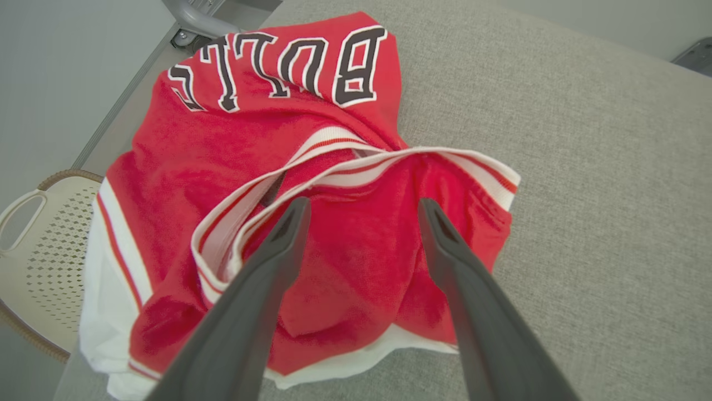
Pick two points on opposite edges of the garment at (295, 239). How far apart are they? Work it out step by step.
Actual size ≈ 20.3 cm
Edge pixels: (261, 29), (319, 380)
Size in pixels = √((319 - 261)² + (380 - 29)²) = 356 px
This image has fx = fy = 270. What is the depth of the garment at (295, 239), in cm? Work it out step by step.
Depth = focal length × actual size / size in pixels = 270 × 20.3 / 356 = 15.4 cm
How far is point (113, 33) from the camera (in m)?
0.493
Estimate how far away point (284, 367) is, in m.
0.113
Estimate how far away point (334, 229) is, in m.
0.121
